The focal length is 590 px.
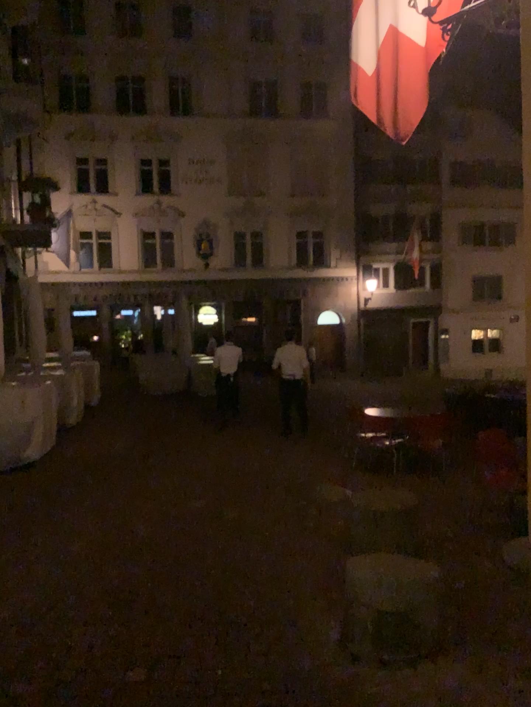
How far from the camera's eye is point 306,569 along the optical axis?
13.2 ft

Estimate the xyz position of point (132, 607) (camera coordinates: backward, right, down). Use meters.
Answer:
(-3.43, -0.76, 1.52)

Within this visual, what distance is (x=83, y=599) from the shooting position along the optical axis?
3512 mm

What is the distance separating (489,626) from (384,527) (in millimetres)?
1126

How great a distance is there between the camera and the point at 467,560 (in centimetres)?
405

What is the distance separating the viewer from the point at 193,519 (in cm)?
483

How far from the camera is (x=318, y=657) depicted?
2938mm

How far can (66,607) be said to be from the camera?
3.40 m

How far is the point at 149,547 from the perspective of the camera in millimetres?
4289

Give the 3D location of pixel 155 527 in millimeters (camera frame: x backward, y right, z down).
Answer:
(-4645, -861, 1431)

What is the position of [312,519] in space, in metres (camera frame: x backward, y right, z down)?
(-4.84, 0.39, 1.42)

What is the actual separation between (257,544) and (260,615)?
3.38ft

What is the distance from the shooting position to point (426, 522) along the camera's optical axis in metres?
4.54

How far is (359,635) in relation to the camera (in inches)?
114
